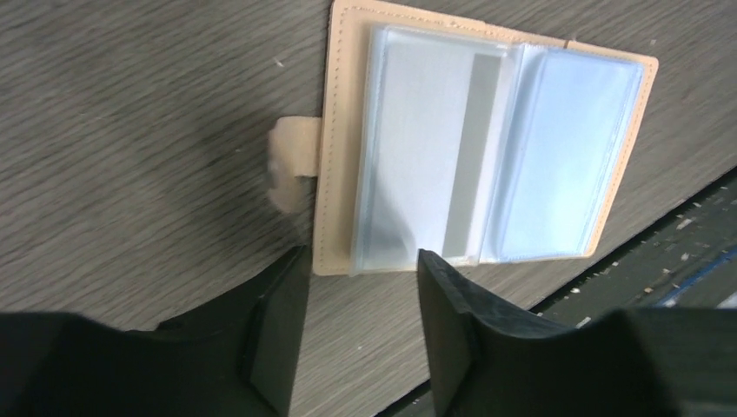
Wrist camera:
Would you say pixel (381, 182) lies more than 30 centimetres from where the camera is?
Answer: no
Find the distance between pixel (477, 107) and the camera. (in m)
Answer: Close to 0.153 metres.
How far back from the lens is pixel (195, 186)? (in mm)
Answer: Depth: 129 millimetres.
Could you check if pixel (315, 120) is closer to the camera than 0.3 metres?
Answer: yes
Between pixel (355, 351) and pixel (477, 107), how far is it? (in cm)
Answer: approx 12.4 centimetres
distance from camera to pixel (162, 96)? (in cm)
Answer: 11.7 centimetres, roughly.
